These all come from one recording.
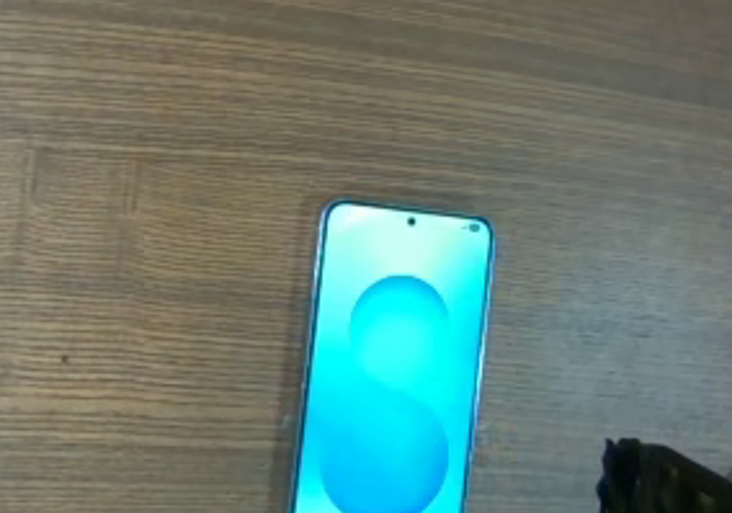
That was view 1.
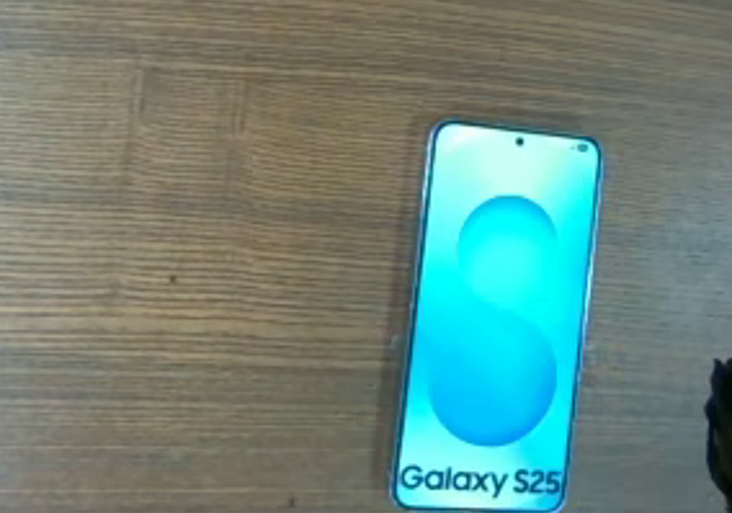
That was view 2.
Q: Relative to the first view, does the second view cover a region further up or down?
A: down
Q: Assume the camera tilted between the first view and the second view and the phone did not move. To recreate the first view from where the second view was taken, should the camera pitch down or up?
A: up
